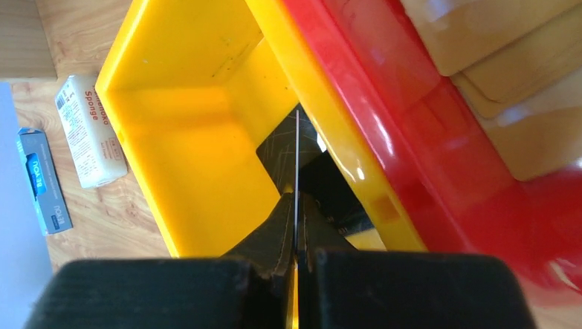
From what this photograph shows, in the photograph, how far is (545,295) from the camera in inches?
3.45

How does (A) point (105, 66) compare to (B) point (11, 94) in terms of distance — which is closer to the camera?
(A) point (105, 66)

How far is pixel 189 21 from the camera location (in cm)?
14.7

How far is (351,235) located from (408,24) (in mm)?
109

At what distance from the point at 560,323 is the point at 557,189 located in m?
0.06

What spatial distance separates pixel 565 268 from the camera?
0.09 meters

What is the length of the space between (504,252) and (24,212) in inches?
32.75

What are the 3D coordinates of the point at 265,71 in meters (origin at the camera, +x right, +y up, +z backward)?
(-0.015, 0.057, -0.195)

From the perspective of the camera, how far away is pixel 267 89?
0.645 ft

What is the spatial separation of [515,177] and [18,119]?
749 mm

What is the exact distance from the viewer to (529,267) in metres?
0.09

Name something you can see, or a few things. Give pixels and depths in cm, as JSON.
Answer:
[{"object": "yellow bin", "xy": [185, 98], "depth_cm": 19.3}, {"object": "thin dark credit card", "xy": [296, 135], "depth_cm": 18.6}]

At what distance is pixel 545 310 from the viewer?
12.8 centimetres

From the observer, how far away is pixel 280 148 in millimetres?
196

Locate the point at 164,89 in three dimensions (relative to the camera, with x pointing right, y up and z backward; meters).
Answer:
(-0.072, 0.043, -0.183)

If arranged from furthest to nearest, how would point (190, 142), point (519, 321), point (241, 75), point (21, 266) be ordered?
point (21, 266) → point (241, 75) → point (190, 142) → point (519, 321)

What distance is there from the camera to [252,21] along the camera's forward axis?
17.0 cm

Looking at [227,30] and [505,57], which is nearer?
[505,57]
